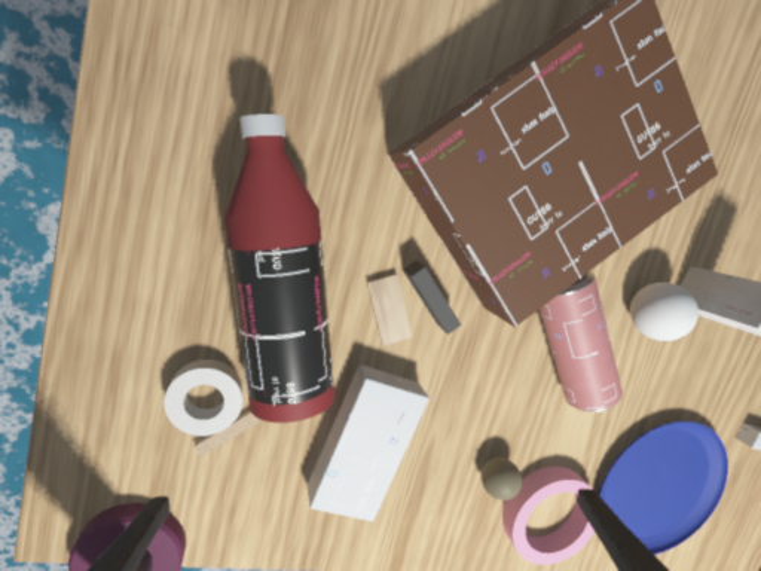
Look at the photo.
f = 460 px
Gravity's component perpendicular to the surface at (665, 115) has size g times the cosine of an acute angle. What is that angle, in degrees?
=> 0
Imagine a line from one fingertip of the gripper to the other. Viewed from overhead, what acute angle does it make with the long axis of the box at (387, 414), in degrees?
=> 66
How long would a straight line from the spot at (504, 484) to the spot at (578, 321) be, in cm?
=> 17.3
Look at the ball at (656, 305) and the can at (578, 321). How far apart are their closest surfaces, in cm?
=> 3.7
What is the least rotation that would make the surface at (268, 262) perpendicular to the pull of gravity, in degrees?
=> 11
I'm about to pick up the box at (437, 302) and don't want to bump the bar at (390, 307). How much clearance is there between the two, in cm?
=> 0.6
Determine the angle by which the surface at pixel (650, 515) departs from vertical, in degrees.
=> 90
